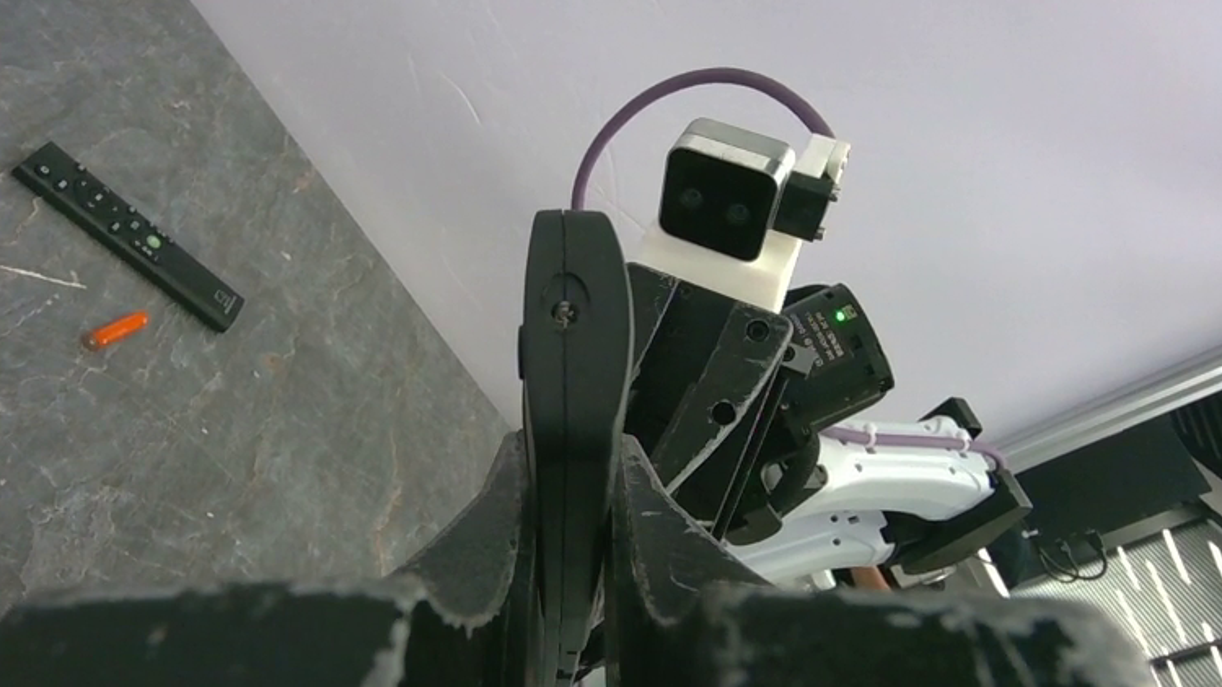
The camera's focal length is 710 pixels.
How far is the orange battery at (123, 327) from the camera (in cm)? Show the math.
Physical span ≈ 4.0 cm
Endpoints: (84, 344), (147, 317)
Apparent span = √((147 − 84)² + (344 − 317)²) = 69 px
Depth = focal length × physical span ÷ apparent span = 710 × 4.0 ÷ 69 = 41.2 cm
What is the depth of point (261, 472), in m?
0.472
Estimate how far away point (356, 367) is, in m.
0.624
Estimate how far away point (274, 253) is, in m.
0.599
